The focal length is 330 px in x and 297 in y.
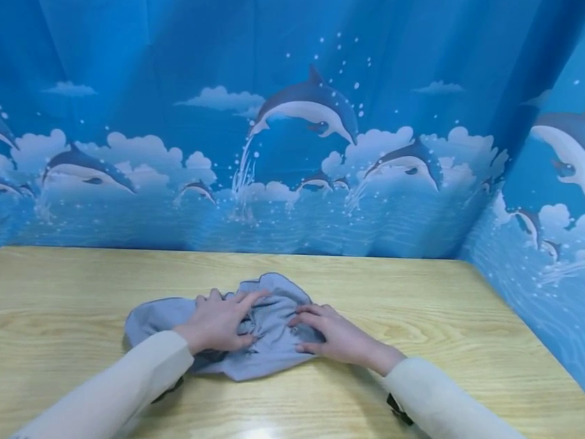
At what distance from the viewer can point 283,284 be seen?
0.588m

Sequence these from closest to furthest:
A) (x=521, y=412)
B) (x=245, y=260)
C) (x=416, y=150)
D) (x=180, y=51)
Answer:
(x=180, y=51) < (x=521, y=412) < (x=416, y=150) < (x=245, y=260)

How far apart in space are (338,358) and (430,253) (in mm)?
426

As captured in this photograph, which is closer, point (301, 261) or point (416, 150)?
point (416, 150)

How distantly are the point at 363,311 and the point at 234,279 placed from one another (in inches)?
9.60

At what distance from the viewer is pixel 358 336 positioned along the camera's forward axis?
468 millimetres

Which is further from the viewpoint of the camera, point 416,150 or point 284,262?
point 284,262

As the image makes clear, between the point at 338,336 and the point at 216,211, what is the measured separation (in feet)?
1.064

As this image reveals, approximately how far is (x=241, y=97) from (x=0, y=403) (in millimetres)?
552

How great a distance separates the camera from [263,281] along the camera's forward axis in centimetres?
59.1

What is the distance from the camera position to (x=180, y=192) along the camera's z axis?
60.6 centimetres

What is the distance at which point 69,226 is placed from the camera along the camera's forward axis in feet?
1.984

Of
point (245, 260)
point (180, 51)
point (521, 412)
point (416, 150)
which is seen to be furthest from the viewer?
point (245, 260)

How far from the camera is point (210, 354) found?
478 millimetres

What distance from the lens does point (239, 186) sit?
0.592 meters

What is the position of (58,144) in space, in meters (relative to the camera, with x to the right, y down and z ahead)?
(-0.381, -0.135, 0.503)

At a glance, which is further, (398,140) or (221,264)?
(221,264)

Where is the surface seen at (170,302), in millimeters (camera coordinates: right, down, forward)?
(-195, 145, 517)

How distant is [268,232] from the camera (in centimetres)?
67.3

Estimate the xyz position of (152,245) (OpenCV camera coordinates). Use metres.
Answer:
(-0.295, 0.061, 0.676)

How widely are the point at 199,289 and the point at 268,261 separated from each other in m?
0.164

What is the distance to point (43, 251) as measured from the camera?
0.616 meters

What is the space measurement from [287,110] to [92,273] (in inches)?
18.78
